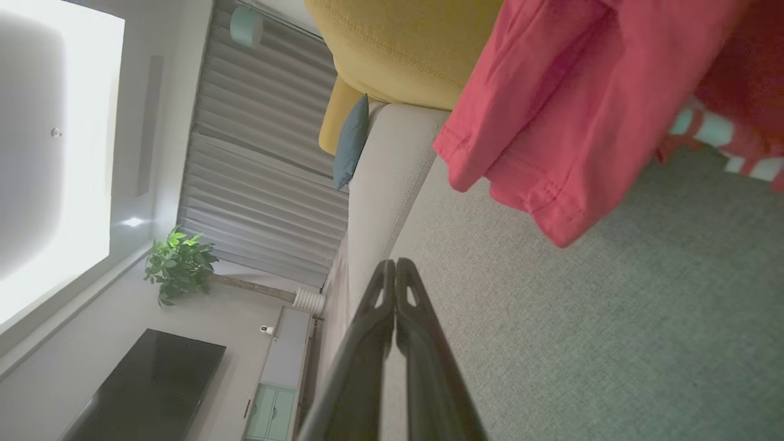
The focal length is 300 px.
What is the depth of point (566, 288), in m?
0.16
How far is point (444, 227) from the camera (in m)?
0.30
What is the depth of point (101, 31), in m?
2.14
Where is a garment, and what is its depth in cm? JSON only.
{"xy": [591, 68], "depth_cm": 11.2}
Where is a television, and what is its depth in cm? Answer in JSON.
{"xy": [143, 406], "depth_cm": 215.0}
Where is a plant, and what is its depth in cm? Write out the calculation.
Position in the image: (180, 259)
Edge pixels: (170, 305), (188, 238)
Span in pixels = √((188 - 170)² + (305 - 238)²) = 69 px
Real span ≈ 74.3 cm
Depth = focal length × real span / span in pixels = 300 × 74.3 / 69 = 323.0 cm
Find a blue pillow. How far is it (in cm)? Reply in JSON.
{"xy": [352, 138], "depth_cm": 169.8}
